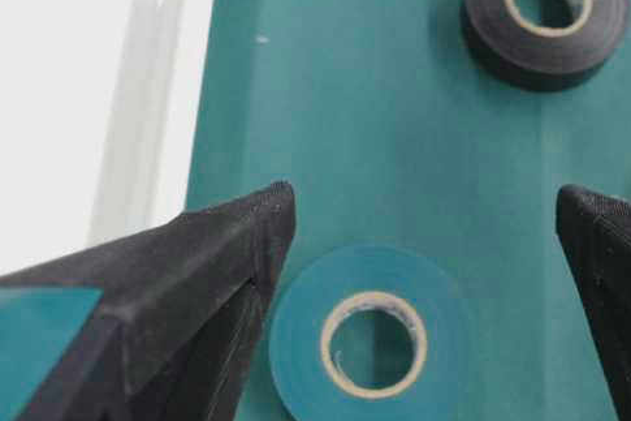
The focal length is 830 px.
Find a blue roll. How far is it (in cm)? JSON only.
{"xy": [354, 280], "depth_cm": 29.9}
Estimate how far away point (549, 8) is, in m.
0.37
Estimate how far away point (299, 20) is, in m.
0.35
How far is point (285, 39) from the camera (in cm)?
34.6
